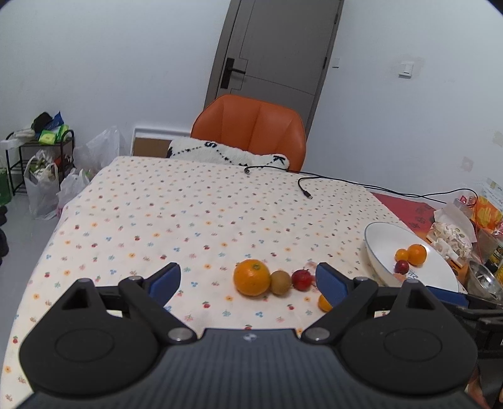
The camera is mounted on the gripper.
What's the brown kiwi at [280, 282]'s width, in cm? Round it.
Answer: 2 cm or so.
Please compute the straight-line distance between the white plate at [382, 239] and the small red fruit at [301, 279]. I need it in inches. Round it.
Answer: Roughly 9 in in a straight line.
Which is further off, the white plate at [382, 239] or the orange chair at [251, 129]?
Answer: The orange chair lies farther out.
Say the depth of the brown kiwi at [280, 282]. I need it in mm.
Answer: The camera is 236 mm from the brown kiwi at [280, 282].
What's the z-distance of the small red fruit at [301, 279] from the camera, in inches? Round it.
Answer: About 10 in from the camera.
